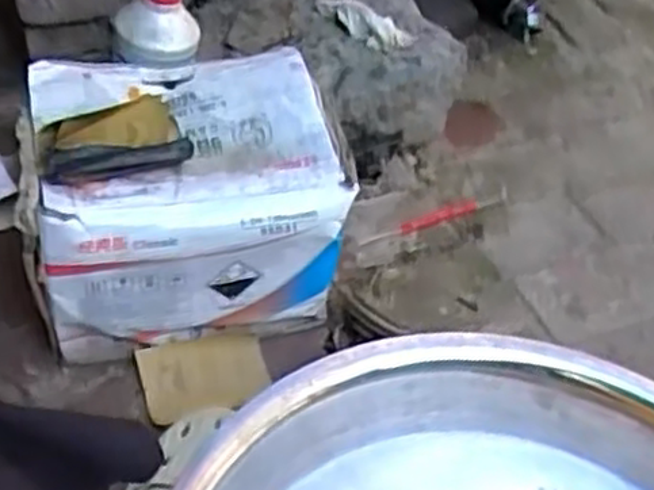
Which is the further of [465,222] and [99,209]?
[465,222]

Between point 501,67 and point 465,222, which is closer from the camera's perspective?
point 465,222

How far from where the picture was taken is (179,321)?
98.8 cm

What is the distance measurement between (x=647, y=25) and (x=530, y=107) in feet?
1.218

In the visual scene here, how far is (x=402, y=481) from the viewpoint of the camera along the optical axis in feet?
2.932

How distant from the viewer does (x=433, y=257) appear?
3.899 ft

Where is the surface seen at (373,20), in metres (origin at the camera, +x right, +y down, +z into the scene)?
(0.058, -0.285, 1.175)

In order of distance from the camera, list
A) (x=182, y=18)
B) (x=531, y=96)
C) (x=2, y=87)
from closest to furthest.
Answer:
1. (x=182, y=18)
2. (x=2, y=87)
3. (x=531, y=96)

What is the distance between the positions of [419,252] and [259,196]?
331 millimetres

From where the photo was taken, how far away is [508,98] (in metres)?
1.448

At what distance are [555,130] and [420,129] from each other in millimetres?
249

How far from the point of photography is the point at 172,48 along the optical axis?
1.023 meters

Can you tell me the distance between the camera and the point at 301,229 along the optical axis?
94.4cm

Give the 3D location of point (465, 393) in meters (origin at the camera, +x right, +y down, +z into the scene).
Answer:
(0.134, 0.144, 0.902)

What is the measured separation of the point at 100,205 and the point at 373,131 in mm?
453

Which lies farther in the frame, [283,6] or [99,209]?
[283,6]

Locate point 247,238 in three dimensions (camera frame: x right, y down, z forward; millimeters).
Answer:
(-80, -6, 926)

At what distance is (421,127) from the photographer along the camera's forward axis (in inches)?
49.74

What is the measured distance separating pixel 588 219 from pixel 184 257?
23.62 inches

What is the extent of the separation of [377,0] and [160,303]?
1.892 ft

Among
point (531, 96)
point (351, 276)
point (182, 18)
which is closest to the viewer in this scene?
point (182, 18)

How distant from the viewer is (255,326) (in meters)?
1.031

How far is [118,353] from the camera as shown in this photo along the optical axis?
100.5 centimetres
